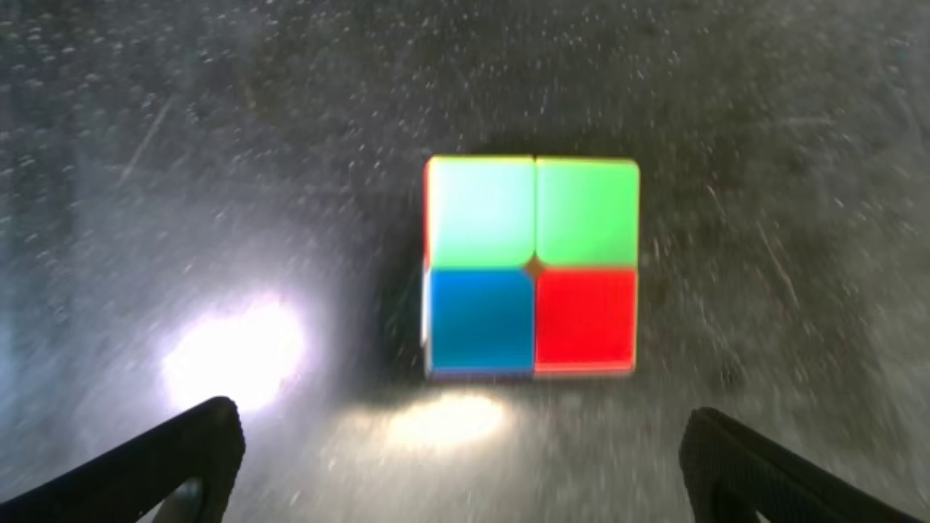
In the wrist camera view, aligning the jaws with the small cube toy at (531, 268) takes a move of 2 cm to the right and 2 cm up.
